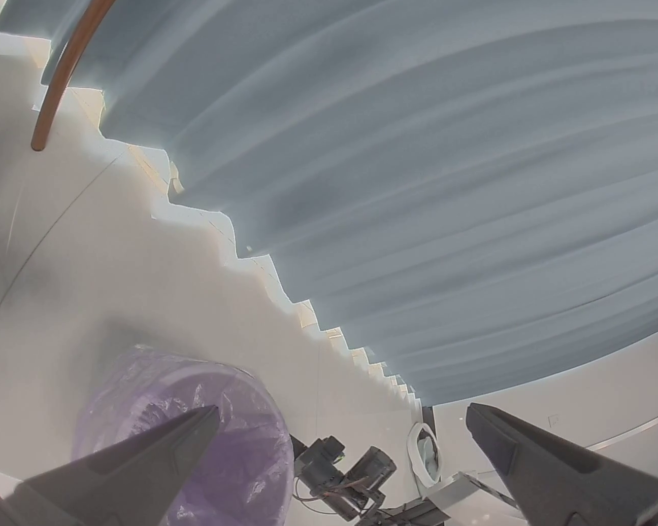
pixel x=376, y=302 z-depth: 797 mm
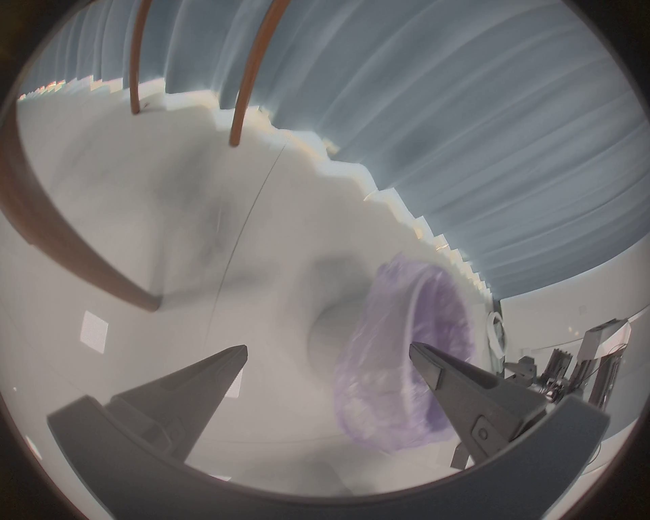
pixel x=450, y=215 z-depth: 641 mm
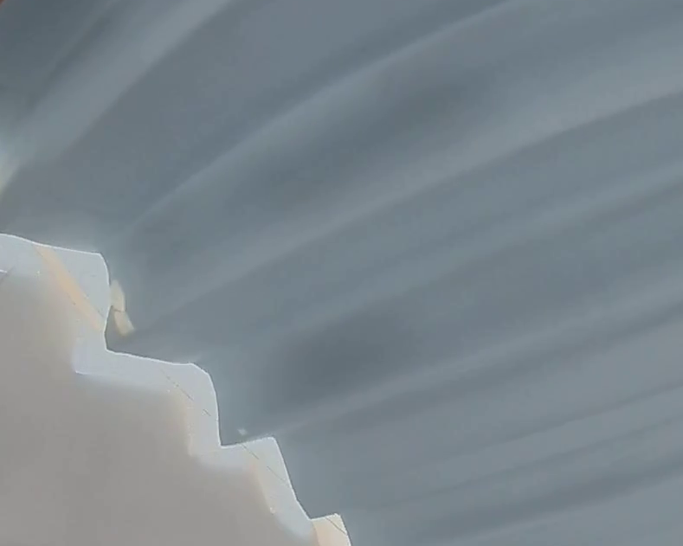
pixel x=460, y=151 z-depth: 382 mm
